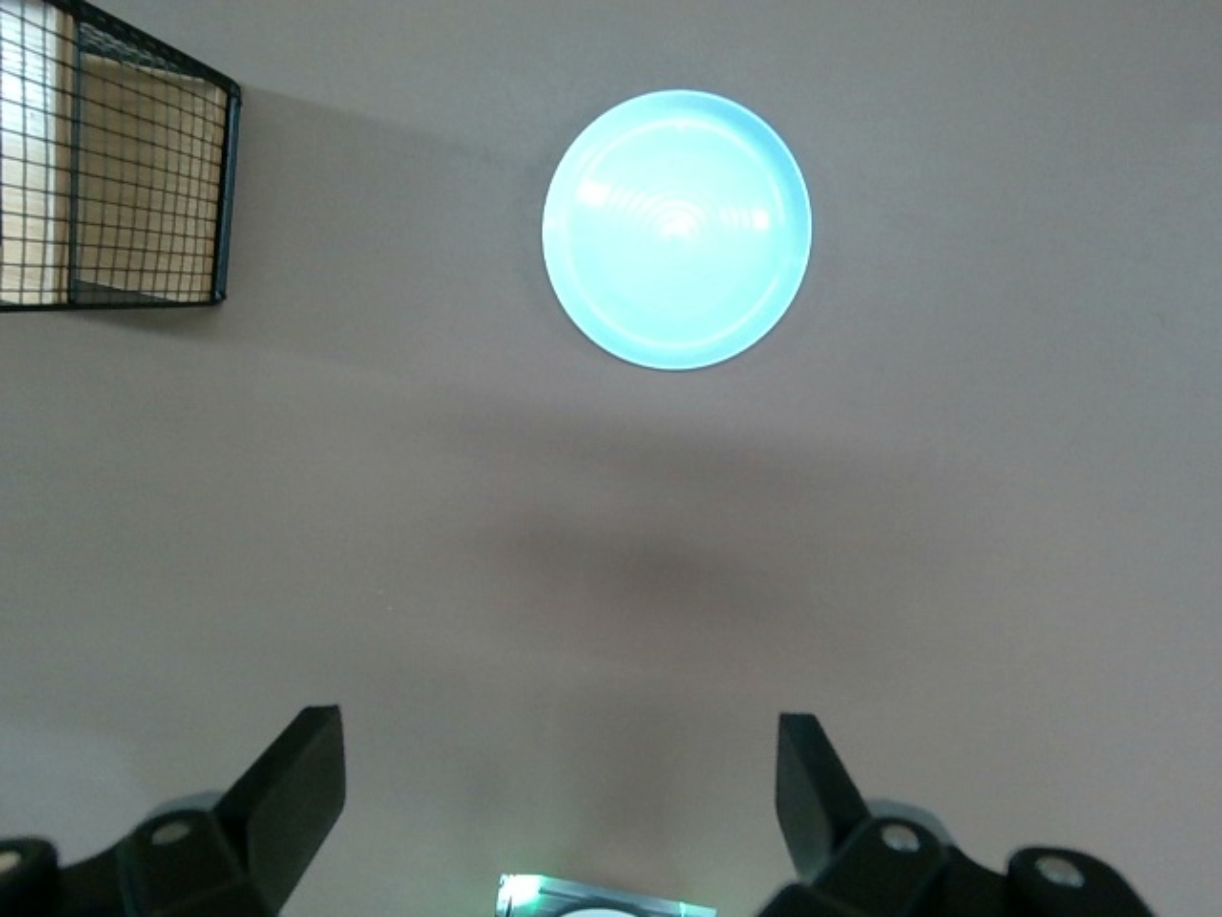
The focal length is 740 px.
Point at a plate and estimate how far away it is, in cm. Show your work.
Position in the image: (676, 209)
Endpoints: (579, 328), (774, 133)
Size in pixels = √((774 - 579)² + (328 - 133)²) = 276 px
Real size ≈ 18.6 cm
Depth = focal length · real size / size in pixels = 740 · 18.6 / 276 = 49.9 cm
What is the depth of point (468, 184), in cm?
52.8
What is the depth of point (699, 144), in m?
0.508
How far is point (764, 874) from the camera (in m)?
0.645
